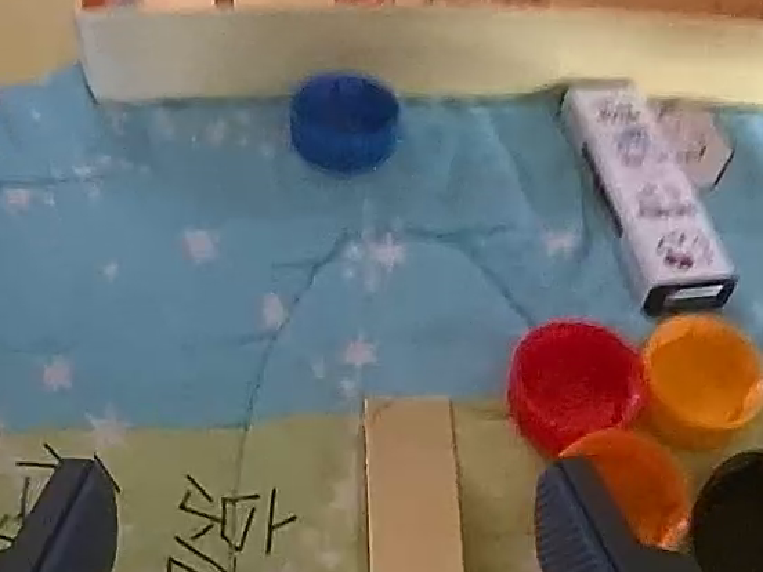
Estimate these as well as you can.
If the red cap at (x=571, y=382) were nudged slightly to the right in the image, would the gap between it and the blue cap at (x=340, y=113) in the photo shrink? No
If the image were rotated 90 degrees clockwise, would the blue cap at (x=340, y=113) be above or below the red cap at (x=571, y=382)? Above
